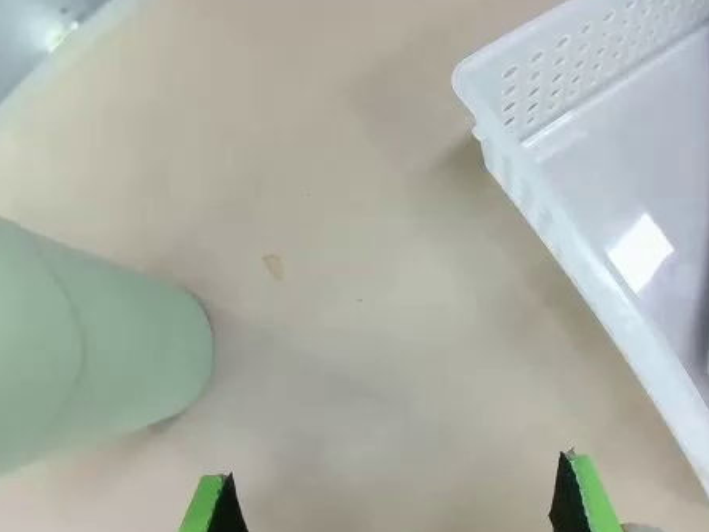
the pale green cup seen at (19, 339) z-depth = 127 millimeters.
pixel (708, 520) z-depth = 202 millimeters.
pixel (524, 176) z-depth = 180 millimeters.
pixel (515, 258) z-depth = 241 millimeters.
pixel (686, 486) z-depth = 207 millimeters.
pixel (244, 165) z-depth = 275 millimeters.
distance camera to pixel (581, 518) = 106 millimeters.
